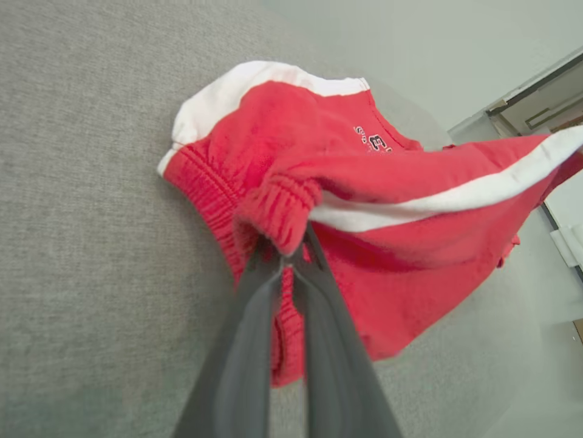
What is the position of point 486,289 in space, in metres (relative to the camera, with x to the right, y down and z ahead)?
(0.239, 0.086, 0.370)

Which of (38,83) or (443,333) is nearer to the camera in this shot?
(38,83)

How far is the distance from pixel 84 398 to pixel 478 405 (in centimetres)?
32.5

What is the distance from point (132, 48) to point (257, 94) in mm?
77

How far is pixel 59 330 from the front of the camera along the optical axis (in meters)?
0.10

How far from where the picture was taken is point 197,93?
18.0 centimetres

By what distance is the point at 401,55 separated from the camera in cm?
77.2

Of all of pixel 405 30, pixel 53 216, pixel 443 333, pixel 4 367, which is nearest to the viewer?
pixel 4 367

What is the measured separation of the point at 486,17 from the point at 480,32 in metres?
0.04

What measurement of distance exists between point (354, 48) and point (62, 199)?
77.5 centimetres

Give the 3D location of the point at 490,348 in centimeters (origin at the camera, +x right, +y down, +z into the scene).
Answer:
(21.7, 14.0, 32.7)

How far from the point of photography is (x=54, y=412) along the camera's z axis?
3.64 inches

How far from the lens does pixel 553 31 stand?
798mm

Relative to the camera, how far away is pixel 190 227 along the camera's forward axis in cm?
14.4

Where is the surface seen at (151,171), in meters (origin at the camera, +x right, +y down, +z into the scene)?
(-0.068, -0.024, 0.141)

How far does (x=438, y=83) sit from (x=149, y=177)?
99.3cm

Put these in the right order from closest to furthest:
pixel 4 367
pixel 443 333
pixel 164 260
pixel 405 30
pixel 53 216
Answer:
pixel 4 367 < pixel 53 216 < pixel 164 260 < pixel 443 333 < pixel 405 30

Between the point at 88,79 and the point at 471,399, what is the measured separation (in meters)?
0.38

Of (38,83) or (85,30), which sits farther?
(85,30)

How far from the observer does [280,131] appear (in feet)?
0.56

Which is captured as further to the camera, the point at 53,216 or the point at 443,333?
the point at 443,333

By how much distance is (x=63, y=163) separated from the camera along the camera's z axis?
117mm

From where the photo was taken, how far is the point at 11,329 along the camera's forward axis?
9.1 cm
